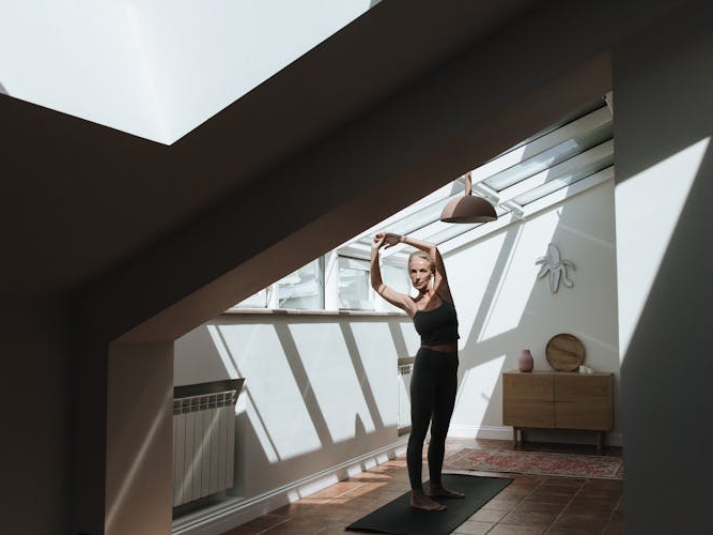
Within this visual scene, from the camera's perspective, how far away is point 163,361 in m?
3.25

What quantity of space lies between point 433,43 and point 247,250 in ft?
3.30

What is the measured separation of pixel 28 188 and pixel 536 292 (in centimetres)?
672

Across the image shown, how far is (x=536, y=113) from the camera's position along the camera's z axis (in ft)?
8.77

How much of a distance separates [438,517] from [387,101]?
3.09 metres

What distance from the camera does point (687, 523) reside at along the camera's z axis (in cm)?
225

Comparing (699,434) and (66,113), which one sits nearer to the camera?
(66,113)

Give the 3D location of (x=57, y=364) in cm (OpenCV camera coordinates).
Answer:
(-121, 39, 300)

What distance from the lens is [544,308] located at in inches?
317

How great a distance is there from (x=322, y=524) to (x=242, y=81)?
3.35 metres

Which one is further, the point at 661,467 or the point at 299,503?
the point at 299,503

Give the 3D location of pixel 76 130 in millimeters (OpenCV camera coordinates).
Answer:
(-725, -356, 1919)

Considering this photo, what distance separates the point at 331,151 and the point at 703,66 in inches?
49.5

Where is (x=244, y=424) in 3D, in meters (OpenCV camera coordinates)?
(-0.73, 1.02, 4.78)

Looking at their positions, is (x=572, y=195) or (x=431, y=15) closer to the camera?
(x=431, y=15)

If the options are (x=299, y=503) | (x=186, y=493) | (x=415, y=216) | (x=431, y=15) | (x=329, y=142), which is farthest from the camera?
(x=415, y=216)

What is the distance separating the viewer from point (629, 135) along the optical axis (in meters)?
2.42

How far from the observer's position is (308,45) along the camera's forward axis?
203 cm

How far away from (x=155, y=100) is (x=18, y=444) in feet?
5.05

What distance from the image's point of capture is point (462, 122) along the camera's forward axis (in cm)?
251

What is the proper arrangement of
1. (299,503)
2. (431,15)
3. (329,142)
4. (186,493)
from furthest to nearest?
(299,503)
(186,493)
(329,142)
(431,15)

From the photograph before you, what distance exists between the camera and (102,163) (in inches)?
82.7

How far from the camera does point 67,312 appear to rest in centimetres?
303
